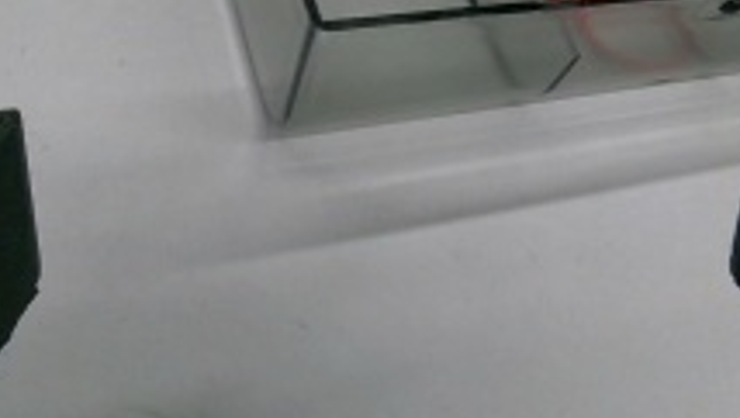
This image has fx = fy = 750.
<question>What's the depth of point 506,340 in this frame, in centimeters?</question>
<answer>15.4 cm</answer>
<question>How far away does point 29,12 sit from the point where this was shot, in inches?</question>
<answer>6.3 in</answer>
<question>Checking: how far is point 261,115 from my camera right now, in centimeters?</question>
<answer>16.2 cm</answer>
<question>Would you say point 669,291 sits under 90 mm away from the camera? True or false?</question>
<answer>false</answer>
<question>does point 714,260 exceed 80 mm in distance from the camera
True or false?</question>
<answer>true</answer>
